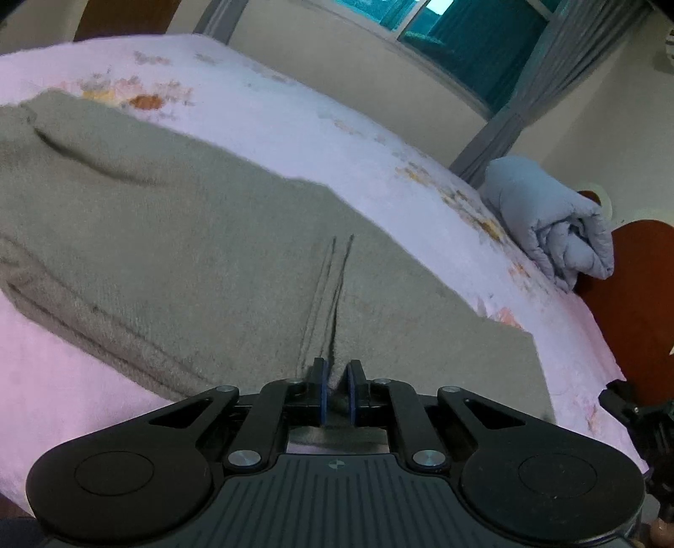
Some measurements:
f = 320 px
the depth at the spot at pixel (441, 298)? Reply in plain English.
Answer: I'd estimate 0.27 meters.
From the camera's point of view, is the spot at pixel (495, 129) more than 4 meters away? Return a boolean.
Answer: False
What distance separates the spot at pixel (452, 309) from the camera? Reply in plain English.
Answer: Looks like 0.27 meters.
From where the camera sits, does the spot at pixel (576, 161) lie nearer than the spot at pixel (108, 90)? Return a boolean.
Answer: False
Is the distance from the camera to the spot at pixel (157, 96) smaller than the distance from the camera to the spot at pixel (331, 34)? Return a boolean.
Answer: True
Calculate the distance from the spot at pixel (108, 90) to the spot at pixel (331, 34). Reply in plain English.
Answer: Roughly 1.51 meters.
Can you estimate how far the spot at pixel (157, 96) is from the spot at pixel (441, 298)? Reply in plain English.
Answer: My estimate is 0.48 meters.
